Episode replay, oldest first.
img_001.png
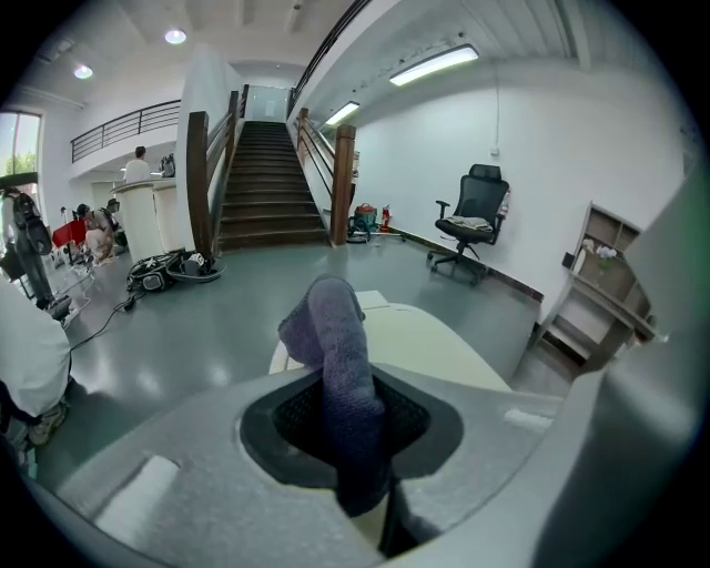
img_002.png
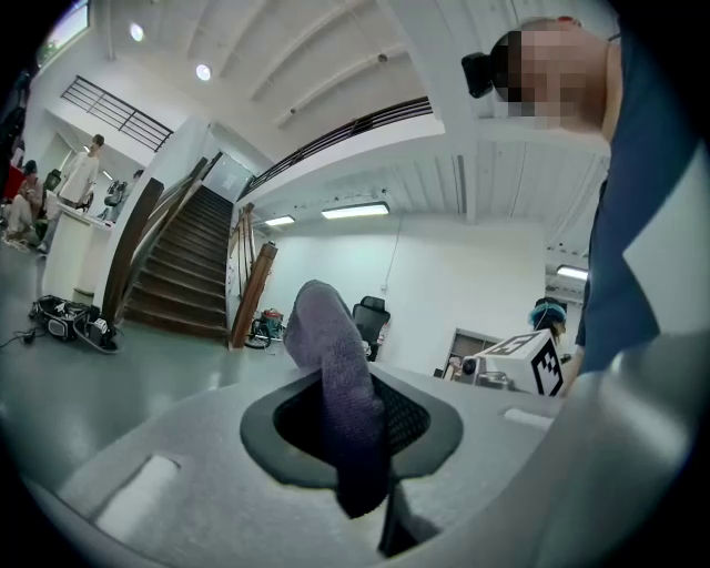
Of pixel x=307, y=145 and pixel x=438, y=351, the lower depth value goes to pixel x=438, y=351.
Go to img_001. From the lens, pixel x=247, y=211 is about 1.7 m away.
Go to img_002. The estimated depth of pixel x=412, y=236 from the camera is 2.3 m.
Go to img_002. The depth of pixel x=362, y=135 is 1.6 m.
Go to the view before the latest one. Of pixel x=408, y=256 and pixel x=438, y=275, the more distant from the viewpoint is pixel x=408, y=256.
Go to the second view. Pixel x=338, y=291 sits 2.7 m from the camera.
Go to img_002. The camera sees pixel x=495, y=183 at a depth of 1.4 m.
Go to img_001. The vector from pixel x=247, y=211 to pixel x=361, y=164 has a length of 2.7 m.
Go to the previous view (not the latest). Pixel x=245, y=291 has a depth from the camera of 0.9 m.
